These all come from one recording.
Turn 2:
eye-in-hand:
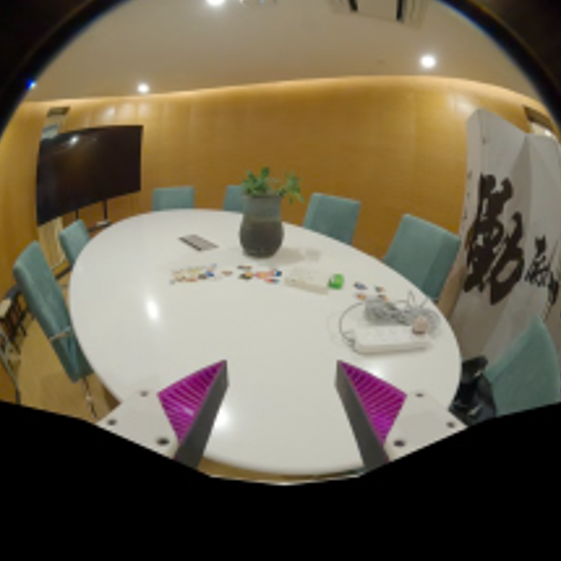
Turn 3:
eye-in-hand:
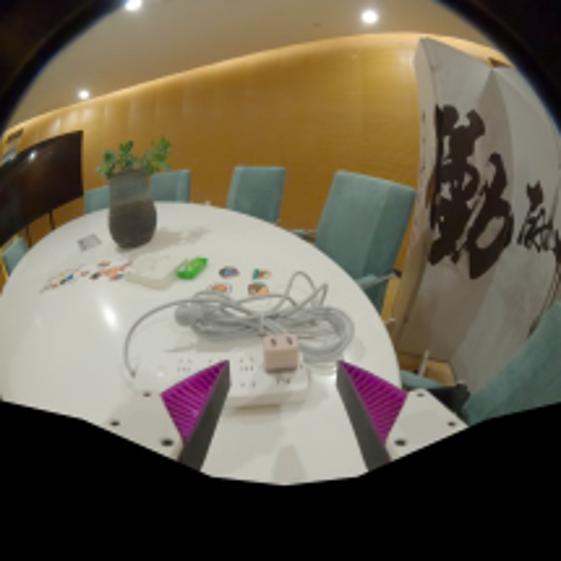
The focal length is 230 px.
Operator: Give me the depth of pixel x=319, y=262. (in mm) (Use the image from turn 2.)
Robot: Approximately 1025 mm.
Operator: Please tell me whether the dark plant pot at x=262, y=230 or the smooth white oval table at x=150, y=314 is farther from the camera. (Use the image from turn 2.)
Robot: The dark plant pot.
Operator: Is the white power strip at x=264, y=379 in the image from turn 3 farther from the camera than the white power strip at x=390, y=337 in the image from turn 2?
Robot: No.
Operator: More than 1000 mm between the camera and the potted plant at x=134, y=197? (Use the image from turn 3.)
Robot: No.
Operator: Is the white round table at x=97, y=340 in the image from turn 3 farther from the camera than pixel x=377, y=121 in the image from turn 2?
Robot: No.
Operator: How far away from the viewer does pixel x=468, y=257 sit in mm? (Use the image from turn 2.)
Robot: Approximately 1031 mm.
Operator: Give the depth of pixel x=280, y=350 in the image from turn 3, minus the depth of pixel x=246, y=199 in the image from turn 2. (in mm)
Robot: -683 mm.
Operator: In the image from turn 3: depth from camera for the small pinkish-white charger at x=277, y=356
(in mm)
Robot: Approximately 252 mm.
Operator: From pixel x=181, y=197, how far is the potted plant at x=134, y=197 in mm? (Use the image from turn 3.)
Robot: Approximately 1213 mm.
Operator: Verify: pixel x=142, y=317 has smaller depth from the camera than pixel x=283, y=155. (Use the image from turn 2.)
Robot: Yes.
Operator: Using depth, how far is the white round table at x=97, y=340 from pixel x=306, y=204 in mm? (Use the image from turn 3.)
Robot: Approximately 2664 mm.
